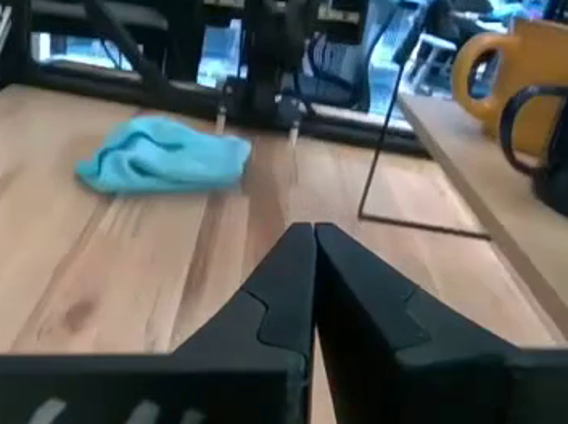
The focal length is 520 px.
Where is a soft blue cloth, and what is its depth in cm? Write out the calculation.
Position in the image: (156, 156)
Endpoints: (95, 155), (248, 155)
Size in pixels = 248 - 95 = 153 px
True size ≈ 16.7 cm
Depth = focal length * true size / size in pixels = 520 * 16.7 / 153 = 56.8 cm
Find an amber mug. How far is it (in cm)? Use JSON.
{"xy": [536, 48], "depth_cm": 38.8}
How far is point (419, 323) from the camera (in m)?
0.07
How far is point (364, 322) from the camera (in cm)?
6.9
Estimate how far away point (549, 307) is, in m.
0.23
